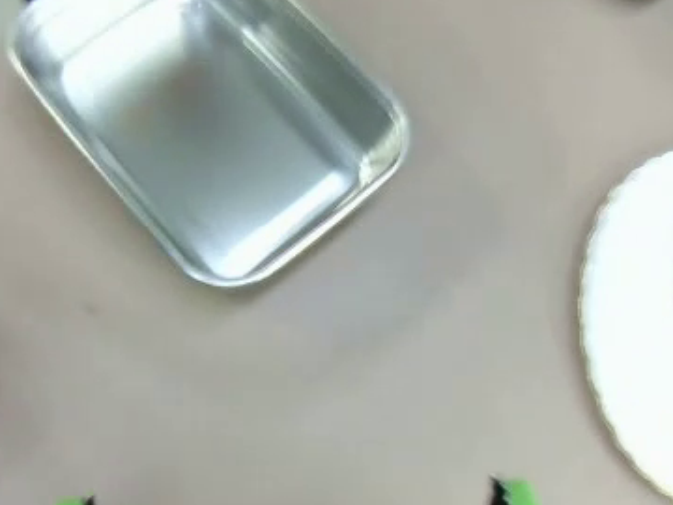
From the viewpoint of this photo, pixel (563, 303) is 363mm away.
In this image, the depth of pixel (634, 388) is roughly 346mm.
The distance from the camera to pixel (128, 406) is 322mm.
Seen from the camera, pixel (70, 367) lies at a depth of 323mm.
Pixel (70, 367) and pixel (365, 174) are 182mm apart.
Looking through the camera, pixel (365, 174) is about 352mm away.
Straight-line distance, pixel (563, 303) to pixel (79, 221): 266mm.
